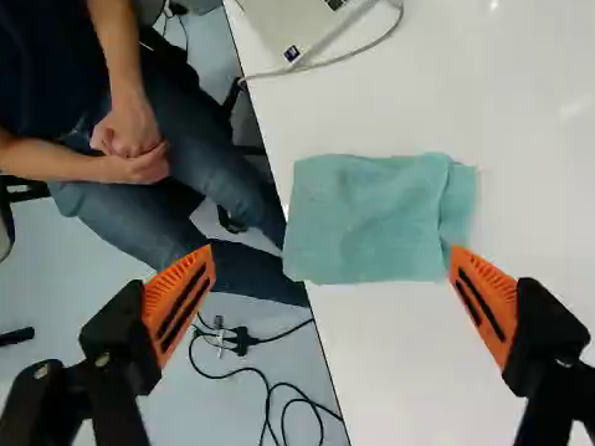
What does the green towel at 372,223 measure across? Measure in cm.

13.1cm

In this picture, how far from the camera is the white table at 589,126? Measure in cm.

28.6cm

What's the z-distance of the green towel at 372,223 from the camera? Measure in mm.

296mm

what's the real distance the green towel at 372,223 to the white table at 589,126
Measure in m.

0.233m

